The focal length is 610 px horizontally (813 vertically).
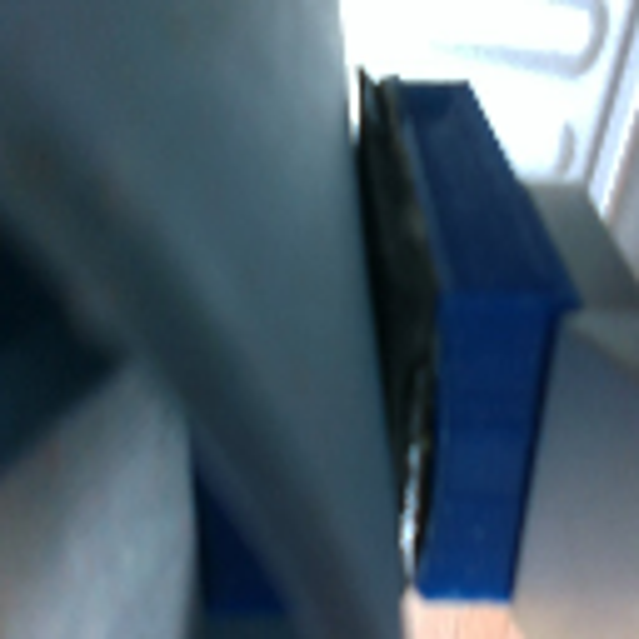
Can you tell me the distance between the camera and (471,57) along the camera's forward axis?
0.844 feet

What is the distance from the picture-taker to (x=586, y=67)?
0.267 meters

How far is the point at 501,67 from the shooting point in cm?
26.1

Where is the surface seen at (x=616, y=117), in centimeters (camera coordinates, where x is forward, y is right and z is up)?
(27.7, 13.2, 6.7)

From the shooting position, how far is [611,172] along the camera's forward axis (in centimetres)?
27.9

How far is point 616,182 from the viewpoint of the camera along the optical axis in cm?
28.1

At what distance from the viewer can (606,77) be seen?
269 mm

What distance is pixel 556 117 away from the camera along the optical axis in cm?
27.2

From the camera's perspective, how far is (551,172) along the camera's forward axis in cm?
27.9

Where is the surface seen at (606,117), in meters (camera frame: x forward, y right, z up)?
(0.276, 0.127, 0.067)

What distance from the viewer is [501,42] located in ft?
0.845
